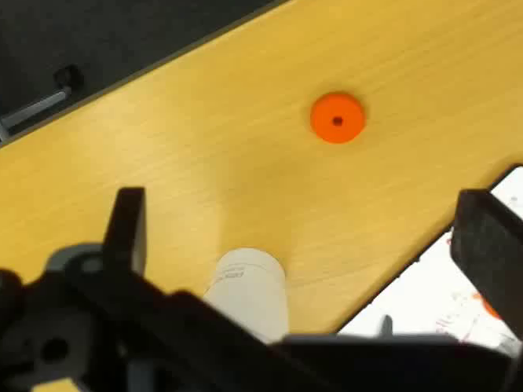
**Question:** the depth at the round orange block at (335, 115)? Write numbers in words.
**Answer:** Forty-one centimetres.

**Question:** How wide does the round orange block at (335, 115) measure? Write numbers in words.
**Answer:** Four centimetres.

